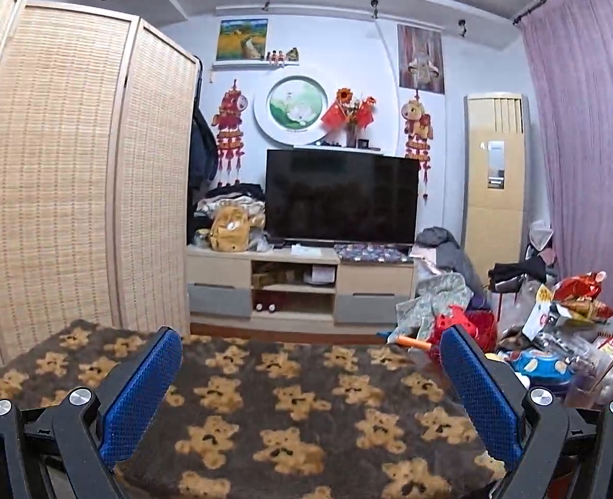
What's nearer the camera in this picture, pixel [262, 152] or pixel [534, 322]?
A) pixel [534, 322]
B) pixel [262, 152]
A
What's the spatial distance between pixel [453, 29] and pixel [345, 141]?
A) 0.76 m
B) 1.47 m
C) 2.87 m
B
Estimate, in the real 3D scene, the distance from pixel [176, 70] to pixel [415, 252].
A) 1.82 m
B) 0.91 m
A
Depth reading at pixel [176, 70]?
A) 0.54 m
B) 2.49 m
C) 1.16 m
C
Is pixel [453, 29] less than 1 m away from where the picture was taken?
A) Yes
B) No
B
